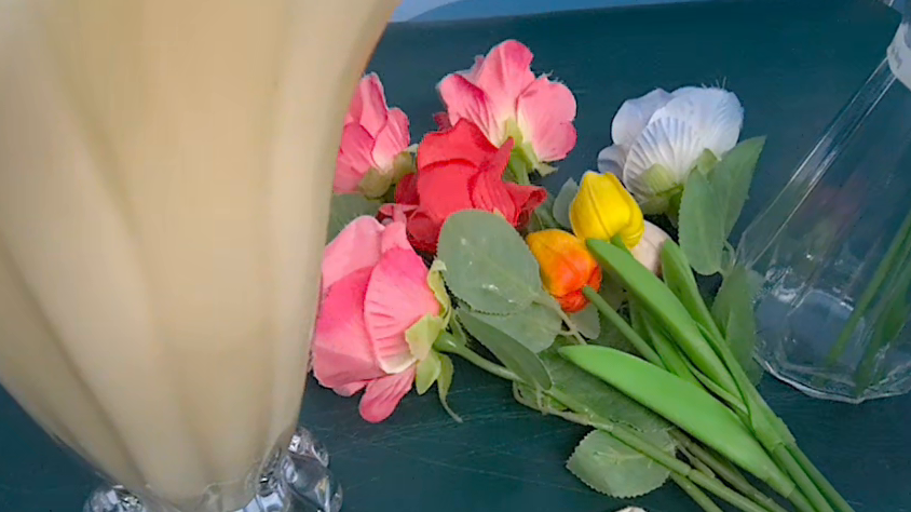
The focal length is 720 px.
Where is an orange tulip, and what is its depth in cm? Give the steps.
Pixel: (570, 270)
Edges: (541, 230), (585, 297)
Span in the image = √((585 − 541)² + (297 − 230)²) = 80 px
True span ≈ 3.6 cm
Depth = focal length × true span / span in the image = 720 × 3.6 / 80 = 32.4 cm
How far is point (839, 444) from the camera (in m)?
0.344
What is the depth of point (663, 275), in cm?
35.5
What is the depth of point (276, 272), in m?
0.151
